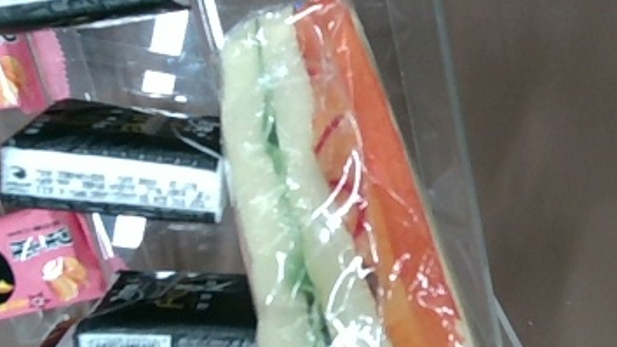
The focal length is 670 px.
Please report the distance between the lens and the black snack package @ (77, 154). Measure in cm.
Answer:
22.7
